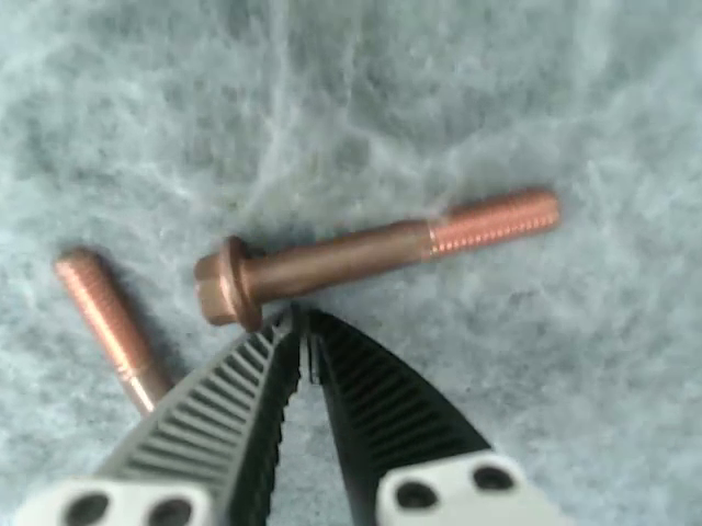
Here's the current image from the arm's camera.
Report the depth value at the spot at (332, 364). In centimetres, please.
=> 10.6 cm
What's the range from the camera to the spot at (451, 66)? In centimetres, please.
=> 9.3 cm
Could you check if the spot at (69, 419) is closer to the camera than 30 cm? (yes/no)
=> yes
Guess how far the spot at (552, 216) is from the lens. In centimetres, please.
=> 10.2 cm
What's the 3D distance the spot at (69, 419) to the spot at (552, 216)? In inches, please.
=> 4.9 in
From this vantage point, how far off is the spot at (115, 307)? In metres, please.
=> 0.107 m
